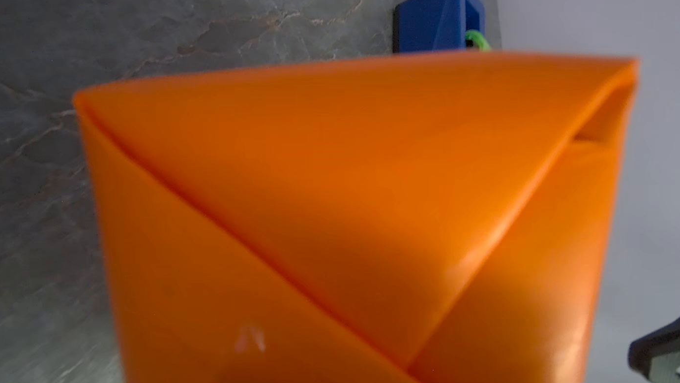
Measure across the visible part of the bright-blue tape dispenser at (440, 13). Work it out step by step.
True size ≈ 8.4 cm
Endpoints: (393, 16), (485, 12)
Size in pixels = sqrt((485 - 393)^2 + (16 - 12)^2) = 92 px
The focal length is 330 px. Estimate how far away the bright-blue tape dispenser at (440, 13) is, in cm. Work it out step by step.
Distance from the camera = focal length * true size / size in pixels = 330 * 8.4 / 92 = 30.1 cm
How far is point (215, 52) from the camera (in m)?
0.20
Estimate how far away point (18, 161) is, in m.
0.14
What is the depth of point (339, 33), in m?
0.27
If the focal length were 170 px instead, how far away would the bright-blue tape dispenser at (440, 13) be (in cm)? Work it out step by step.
Distance from the camera = focal length * true size / size in pixels = 170 * 8.4 / 92 = 15.5 cm
